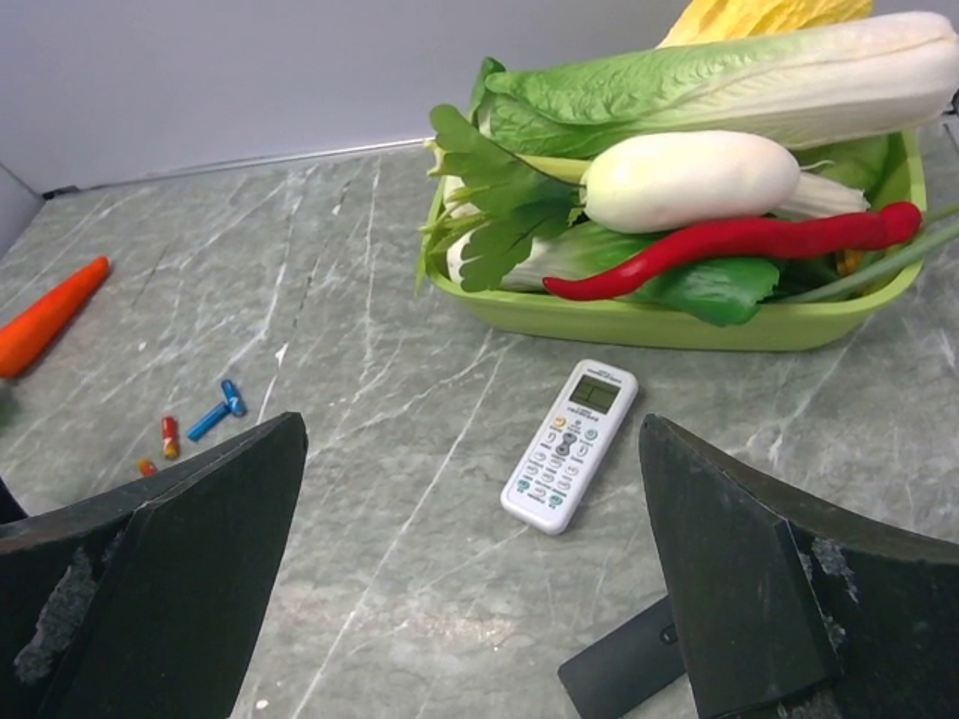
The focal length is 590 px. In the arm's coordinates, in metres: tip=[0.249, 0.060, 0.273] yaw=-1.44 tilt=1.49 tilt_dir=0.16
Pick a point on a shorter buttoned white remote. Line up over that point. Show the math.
Shorter buttoned white remote: at (544, 490)
Spot straight below the gripper: (597, 628)
Gap right in the image: about -0.025 m
Gap up in the image: about 0.084 m
Image right, in the arm's axes = (cos(yaw), sin(yaw)) = (cos(-1.44), sin(-1.44)) = (0.130, -0.991)
Image up, in the arm's axes = (-sin(yaw), cos(yaw)) = (0.991, 0.130)
Move = gap right * image right + gap up * image up = -0.025 * (0.130, -0.991) + 0.084 * (0.991, 0.130) = (0.080, 0.036) m
Target = tip + move = (0.249, 0.060) + (0.080, 0.036) = (0.329, 0.096) m
Distance to move = sqrt(0.080^2 + 0.036^2) = 0.088 m
Lined up before moving (within 0.02 m)? 0.088 >= 0.02, so no
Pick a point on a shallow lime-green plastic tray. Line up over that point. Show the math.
Shallow lime-green plastic tray: at (781, 328)
Spot straight below the gripper: (597, 628)
Gap right in the image: about 0.144 m
Gap up in the image: about 0.172 m
Image right, in the arm's axes = (cos(yaw), sin(yaw)) = (cos(-1.44), sin(-1.44)) = (0.130, -0.991)
Image up, in the arm's axes = (-sin(yaw), cos(yaw)) = (0.991, 0.130)
Move = gap right * image right + gap up * image up = 0.144 * (0.130, -0.991) + 0.172 * (0.991, 0.130) = (0.189, -0.120) m
Target = tip + move = (0.249, 0.060) + (0.189, -0.120) = (0.438, -0.060) m
Distance to move = sqrt(0.189^2 + (-0.120)^2) = 0.224 m
Lined up before moving (within 0.02 m)? 0.224 >= 0.02, so no
